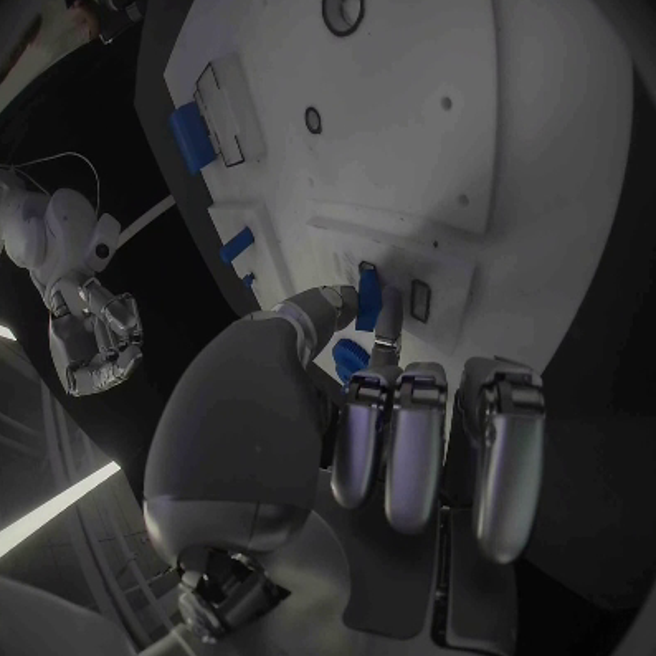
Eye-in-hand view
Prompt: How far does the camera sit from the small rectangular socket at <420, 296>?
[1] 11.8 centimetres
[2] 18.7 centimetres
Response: [1] 11.8 centimetres

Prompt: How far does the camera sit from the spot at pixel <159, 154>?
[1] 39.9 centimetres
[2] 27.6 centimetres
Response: [1] 39.9 centimetres

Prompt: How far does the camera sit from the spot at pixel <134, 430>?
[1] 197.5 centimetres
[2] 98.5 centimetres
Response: [2] 98.5 centimetres

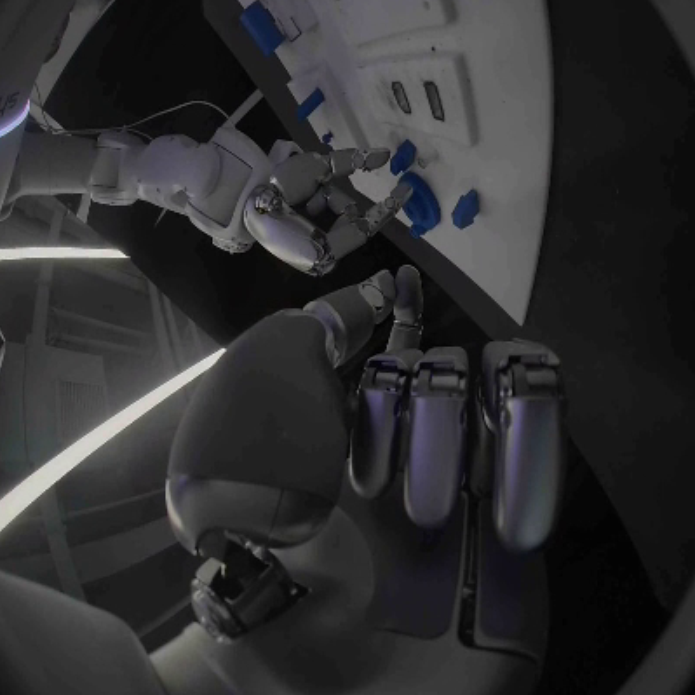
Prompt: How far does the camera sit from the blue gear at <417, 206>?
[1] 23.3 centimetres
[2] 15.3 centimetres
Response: [1] 23.3 centimetres

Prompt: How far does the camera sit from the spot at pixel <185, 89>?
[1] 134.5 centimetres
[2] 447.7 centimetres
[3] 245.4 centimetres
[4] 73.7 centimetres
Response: [4] 73.7 centimetres

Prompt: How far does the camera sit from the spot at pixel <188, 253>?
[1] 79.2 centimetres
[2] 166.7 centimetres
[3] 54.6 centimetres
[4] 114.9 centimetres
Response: [4] 114.9 centimetres

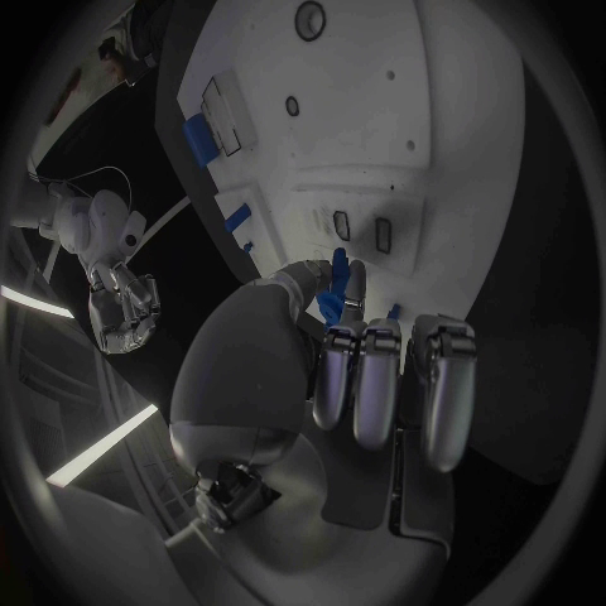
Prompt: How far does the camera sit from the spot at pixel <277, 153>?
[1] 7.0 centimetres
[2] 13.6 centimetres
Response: [2] 13.6 centimetres

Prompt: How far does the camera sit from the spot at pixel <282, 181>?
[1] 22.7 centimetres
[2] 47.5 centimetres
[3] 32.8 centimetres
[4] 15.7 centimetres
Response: [4] 15.7 centimetres

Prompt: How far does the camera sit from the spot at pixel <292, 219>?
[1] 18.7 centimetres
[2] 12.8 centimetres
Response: [1] 18.7 centimetres

